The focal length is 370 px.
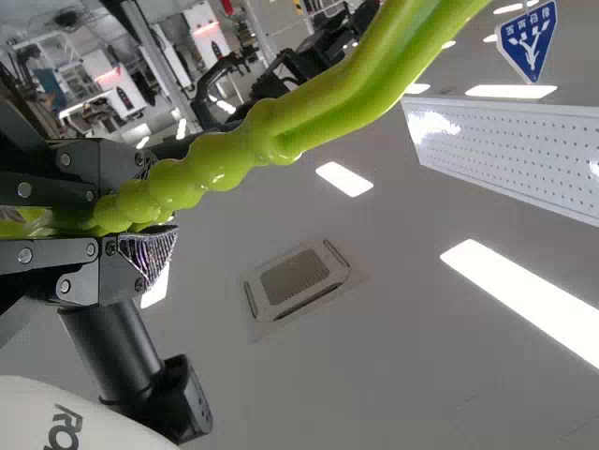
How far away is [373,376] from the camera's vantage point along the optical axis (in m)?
1.971

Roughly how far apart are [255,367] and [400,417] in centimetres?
94.8

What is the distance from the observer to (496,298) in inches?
80.67

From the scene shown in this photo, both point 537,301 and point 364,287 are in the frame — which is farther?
point 364,287

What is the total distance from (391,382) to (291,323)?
2.667ft

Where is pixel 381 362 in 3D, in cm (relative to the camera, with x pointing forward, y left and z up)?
(202.2, -45.5, -77.7)

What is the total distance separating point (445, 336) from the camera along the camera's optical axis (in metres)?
2.002

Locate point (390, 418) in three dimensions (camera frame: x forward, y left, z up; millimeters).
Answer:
(1760, -443, -950)

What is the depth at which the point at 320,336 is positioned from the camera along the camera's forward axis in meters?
2.332

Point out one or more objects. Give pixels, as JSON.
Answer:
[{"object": "green handle", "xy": [220, 162]}]

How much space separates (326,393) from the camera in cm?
199.3

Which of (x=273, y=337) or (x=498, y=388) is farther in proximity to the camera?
(x=273, y=337)

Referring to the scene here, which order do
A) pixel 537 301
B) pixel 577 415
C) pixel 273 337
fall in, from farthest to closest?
1. pixel 273 337
2. pixel 537 301
3. pixel 577 415

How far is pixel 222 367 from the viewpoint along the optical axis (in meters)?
2.424

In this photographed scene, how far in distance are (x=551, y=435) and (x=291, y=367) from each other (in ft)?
4.257

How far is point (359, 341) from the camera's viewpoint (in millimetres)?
2182

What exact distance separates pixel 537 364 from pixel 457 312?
469 millimetres

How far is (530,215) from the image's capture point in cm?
248.1
